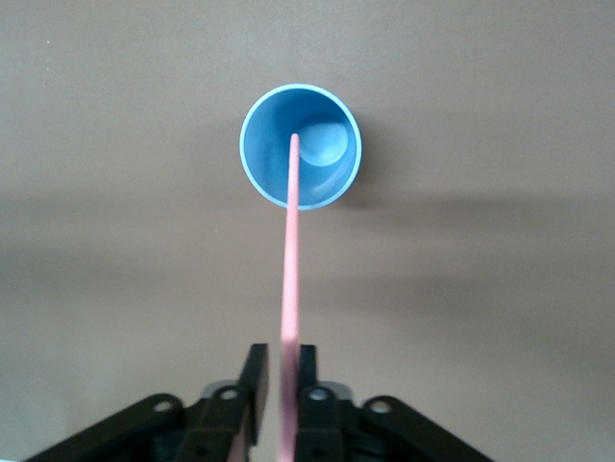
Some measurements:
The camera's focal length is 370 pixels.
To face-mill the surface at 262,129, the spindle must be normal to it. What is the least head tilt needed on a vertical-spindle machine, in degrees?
78°

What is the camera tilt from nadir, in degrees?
19°

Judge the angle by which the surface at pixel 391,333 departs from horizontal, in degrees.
0°

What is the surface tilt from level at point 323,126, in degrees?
5°

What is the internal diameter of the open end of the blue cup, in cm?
7 centimeters

